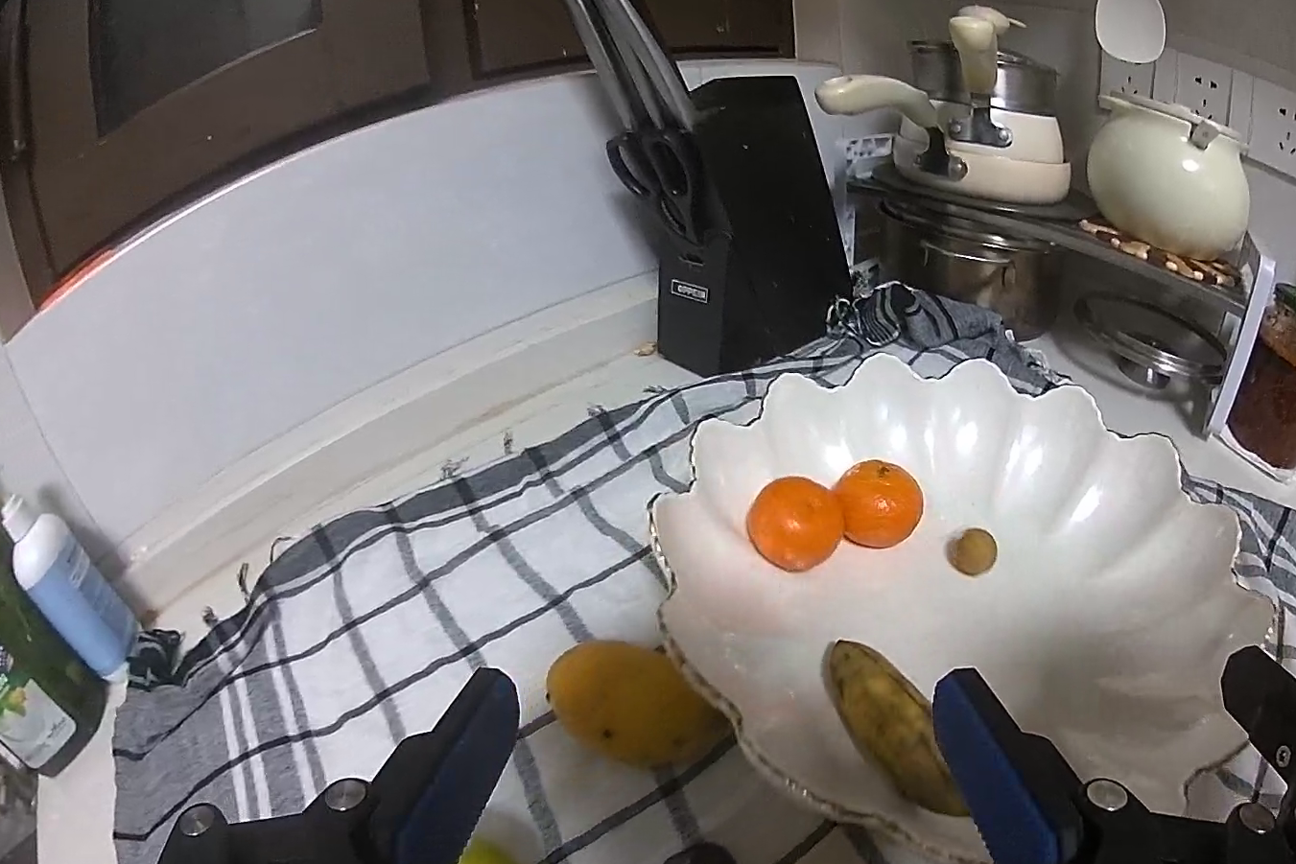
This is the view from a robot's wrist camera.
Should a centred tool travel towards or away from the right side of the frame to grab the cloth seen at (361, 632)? away from
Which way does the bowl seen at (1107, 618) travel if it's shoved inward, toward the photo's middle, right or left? left
